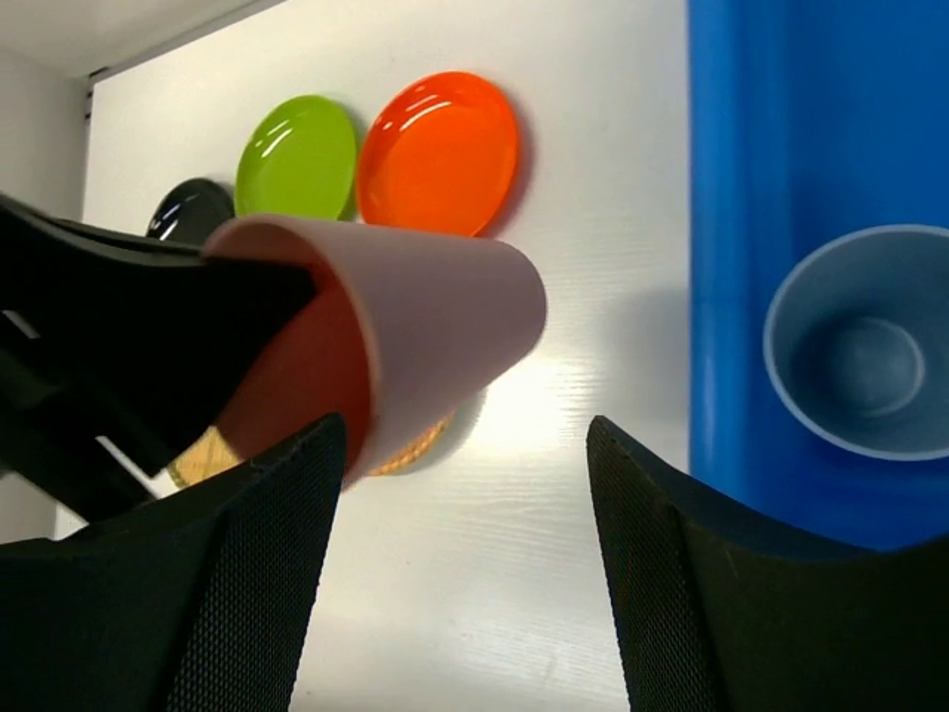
If the robot pushed the blue cup at x=865, y=361 sideways toward the pink cup at x=401, y=334, would it push to the right or left, as seen by the camera? -> Left
Approaching the pink cup at x=401, y=334 to sweep it over to the blue cup at x=865, y=361: come at it from the right or left, in camera terms? -> Left
Suppose a lens blur is added that grows stronger with distance from the camera. Which of the blue cup at x=865, y=361 or the pink cup at x=401, y=334 would be more blurred? -> The blue cup
If the two objects were actually the same size, which would look bigger in the image, the blue cup at x=865, y=361 or the pink cup at x=401, y=334? -> The pink cup
